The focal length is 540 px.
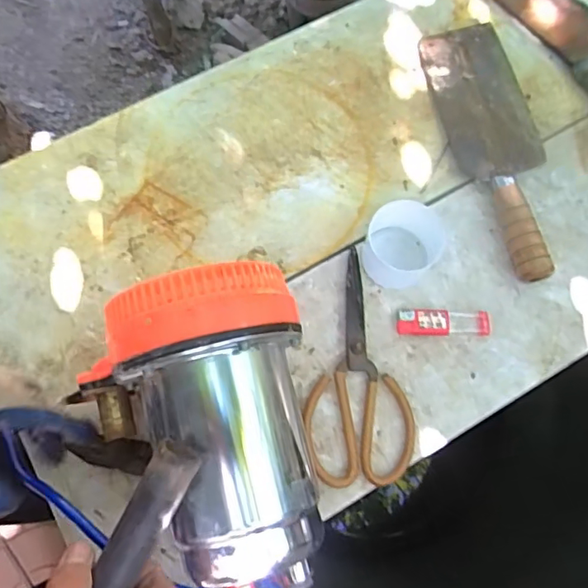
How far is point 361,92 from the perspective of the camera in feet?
1.899

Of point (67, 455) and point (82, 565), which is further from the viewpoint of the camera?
point (67, 455)

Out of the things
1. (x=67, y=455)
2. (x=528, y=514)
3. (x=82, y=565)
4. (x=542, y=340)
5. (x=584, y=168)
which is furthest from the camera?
(x=528, y=514)

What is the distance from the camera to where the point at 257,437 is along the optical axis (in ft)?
1.174

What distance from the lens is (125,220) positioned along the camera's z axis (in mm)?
518

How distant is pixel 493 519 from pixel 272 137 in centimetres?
78.1

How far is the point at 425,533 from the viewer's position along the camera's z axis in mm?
1025

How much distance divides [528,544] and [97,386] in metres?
0.790

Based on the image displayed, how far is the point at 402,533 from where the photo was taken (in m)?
1.052

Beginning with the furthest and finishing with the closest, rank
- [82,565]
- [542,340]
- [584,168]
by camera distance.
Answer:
[584,168], [542,340], [82,565]

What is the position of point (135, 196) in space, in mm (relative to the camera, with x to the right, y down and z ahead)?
(-154, -95, 527)

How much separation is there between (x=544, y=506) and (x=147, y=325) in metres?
0.833

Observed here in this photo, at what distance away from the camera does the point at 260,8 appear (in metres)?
1.472

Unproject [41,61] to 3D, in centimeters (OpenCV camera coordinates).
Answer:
(-63.2, -58.2, 135.2)

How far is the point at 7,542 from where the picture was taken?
1.113m

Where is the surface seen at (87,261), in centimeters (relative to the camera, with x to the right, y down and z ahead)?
(-19.2, -3.0, 50.3)

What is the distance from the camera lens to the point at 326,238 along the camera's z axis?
52.2 cm

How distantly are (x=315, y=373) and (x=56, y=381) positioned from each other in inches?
8.90

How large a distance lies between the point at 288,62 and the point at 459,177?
0.221 m

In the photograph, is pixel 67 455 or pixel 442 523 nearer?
pixel 67 455

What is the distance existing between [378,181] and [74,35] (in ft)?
3.941

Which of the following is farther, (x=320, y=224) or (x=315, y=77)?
(x=315, y=77)

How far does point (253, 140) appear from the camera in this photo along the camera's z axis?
0.551 metres
